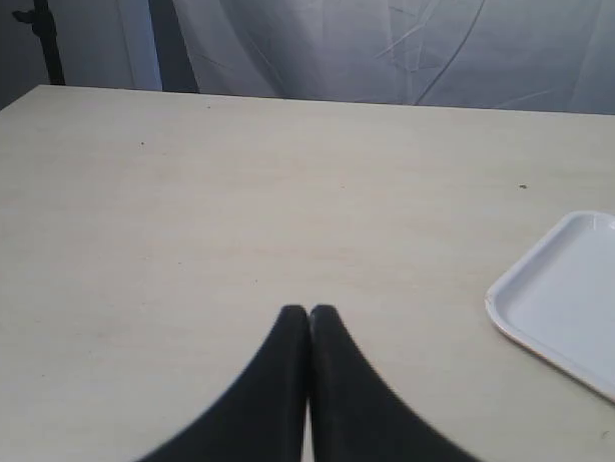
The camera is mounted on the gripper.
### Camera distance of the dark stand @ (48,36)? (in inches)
~29.1 in.

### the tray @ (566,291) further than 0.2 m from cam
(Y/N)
Y.

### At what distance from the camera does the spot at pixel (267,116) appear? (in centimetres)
~62.5 cm.

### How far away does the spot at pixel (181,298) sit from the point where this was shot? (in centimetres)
~36.7 cm.

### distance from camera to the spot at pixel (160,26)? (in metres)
~0.897 m.

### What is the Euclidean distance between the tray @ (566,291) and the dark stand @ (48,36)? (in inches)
~30.2 in.

